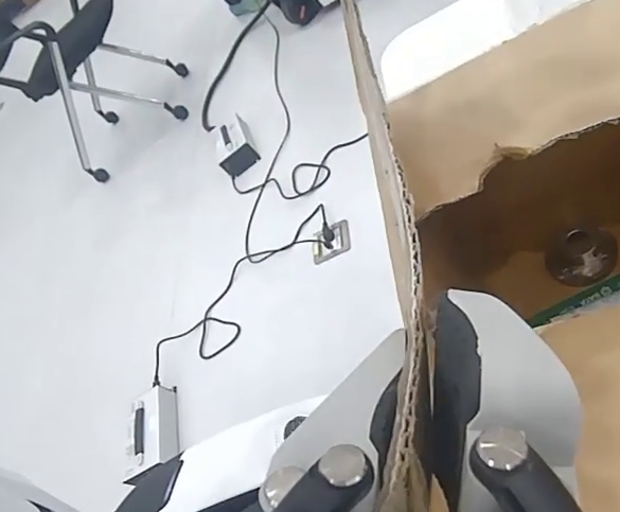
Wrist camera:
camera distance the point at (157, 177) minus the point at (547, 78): 6.4 feet
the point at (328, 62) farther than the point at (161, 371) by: 1.2 feet
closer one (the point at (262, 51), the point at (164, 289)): the point at (164, 289)
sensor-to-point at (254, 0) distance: 8.1 feet
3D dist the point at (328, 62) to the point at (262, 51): 1.4 feet
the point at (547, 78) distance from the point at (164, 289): 5.5 feet
